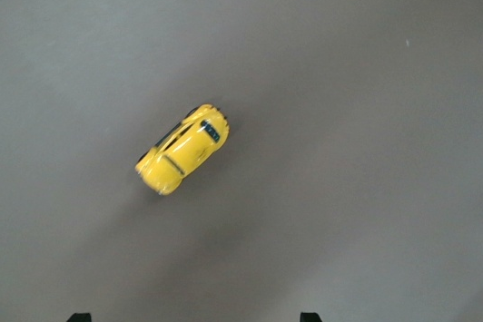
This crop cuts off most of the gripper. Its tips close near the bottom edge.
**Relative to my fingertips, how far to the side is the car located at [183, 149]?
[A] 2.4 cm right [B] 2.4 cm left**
B

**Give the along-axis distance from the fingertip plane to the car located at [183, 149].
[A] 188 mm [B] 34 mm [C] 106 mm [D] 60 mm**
A

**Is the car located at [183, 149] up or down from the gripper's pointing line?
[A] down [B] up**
B

